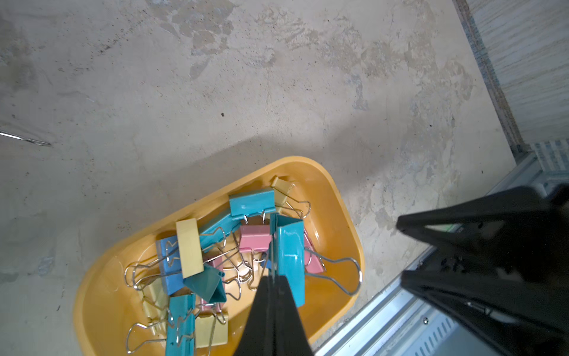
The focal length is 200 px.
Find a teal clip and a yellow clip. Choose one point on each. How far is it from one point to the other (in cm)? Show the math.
Teal clip: pixel (253, 203), depth ≈ 22.2 cm
Yellow clip: pixel (186, 226), depth ≈ 19.8 cm
Offset across the image ≈ 6.6 cm
Depth offset = 22.2 − 19.8 = 2.4 cm
Straight-line distance = √(offset across the image² + depth offset²) = √(6.6² + 2.4²) = 7.0 cm
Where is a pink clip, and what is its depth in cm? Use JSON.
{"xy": [255, 234], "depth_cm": 21.6}
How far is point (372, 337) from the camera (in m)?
0.287
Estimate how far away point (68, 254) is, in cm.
19.6
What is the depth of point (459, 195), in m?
0.363
